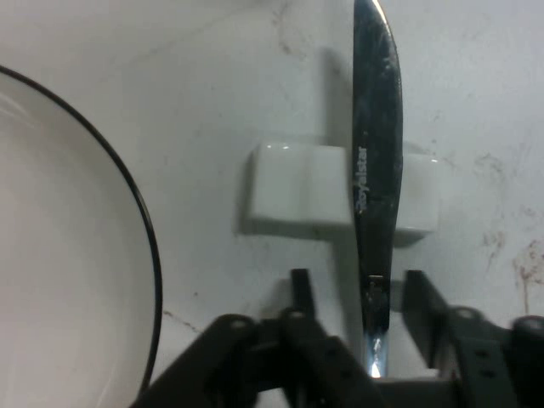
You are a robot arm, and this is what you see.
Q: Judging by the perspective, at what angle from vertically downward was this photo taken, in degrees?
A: 6°
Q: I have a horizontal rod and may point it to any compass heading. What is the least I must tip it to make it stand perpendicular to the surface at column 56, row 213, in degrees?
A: 89°
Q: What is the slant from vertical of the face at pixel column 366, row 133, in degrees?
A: 79°
